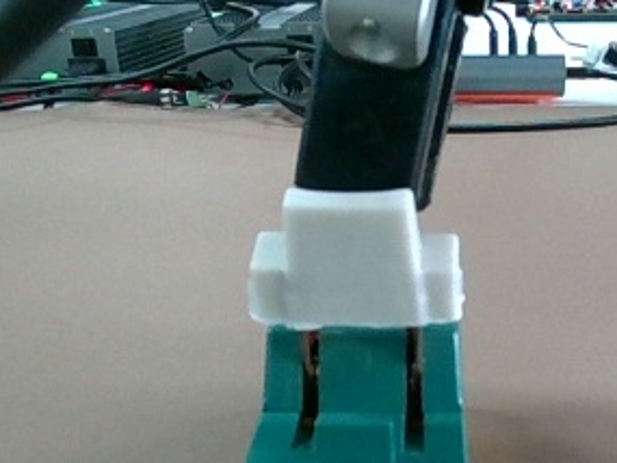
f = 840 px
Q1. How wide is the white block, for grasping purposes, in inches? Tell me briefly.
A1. It's about 1.0 inches across.

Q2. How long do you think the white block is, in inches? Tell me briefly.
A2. Probably 1.6 inches.

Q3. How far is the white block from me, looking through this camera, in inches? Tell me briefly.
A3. That's 6.0 inches.

